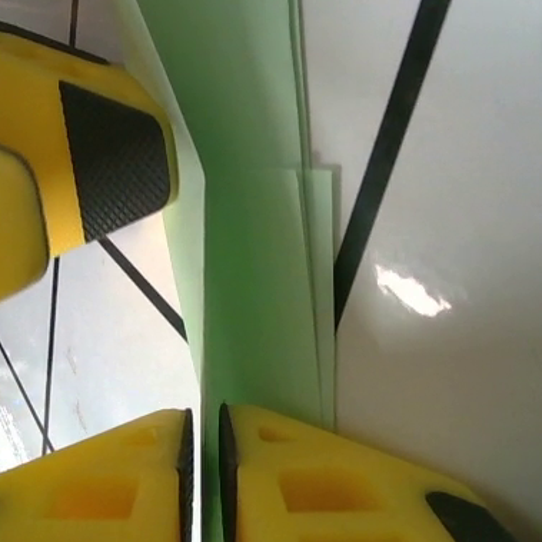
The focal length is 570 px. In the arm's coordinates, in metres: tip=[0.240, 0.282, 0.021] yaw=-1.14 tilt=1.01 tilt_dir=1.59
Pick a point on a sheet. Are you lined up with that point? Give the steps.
Sheet: at (253, 165)
Spot straight below the gripper: (262, 417)
Gap right in the picture ≈ 0.002 m
Gap up in the picture ≈ 0.044 m
Picture right, in the arm's axes = (cos(yaw), sin(yaw)) = (cos(-1.14), sin(-1.14)) = (0.418, -0.909)
Picture up, in the arm's axes = (-sin(yaw), cos(yaw)) = (0.909, 0.418)
Move = gap right × picture right + gap up × picture up = 0.002 × (0.418, -0.909) + 0.044 × (0.909, 0.418) = (0.041, 0.017) m
Target = tip + move = (0.240, 0.282) + (0.041, 0.017) = (0.281, 0.299) m
Length of the move = √(0.041² + 0.017²) = 0.044 m
Lined up (within 0.02 m)? 0.044 ≥ 0.02, so no
